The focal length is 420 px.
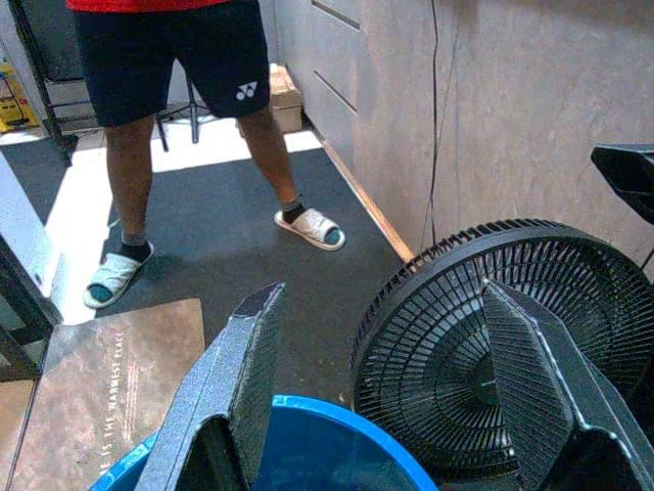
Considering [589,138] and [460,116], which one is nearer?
[589,138]

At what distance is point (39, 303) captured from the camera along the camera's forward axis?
1.01 m

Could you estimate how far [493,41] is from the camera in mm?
720

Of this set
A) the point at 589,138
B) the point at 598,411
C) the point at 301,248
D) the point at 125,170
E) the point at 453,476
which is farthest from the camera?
the point at 301,248

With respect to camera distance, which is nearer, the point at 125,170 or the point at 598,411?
the point at 598,411

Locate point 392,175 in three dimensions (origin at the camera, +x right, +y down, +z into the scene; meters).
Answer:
(0.185, -0.203, 1.219)

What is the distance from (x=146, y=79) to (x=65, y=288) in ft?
2.10

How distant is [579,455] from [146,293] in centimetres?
123.4

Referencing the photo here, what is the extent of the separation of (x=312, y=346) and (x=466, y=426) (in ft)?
1.97

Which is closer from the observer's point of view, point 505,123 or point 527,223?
point 527,223

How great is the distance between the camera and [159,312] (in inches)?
43.79

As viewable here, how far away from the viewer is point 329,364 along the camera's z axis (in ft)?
3.26

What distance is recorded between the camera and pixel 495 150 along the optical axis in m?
0.78

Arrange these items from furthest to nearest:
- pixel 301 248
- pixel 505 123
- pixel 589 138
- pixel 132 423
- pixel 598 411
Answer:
pixel 301 248, pixel 132 423, pixel 505 123, pixel 589 138, pixel 598 411

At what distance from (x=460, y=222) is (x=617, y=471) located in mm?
920

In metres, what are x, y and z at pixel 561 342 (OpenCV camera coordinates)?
(0.046, 0.019, 0.082)

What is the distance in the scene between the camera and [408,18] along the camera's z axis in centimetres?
96.3

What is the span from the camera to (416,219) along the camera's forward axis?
114.3 cm

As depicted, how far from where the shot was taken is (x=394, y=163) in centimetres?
118.8

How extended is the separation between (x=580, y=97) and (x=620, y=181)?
35.0cm

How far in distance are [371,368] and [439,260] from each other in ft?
0.45

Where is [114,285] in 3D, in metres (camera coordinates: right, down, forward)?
(-0.586, 0.112, 1.135)

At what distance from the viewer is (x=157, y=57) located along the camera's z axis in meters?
0.91
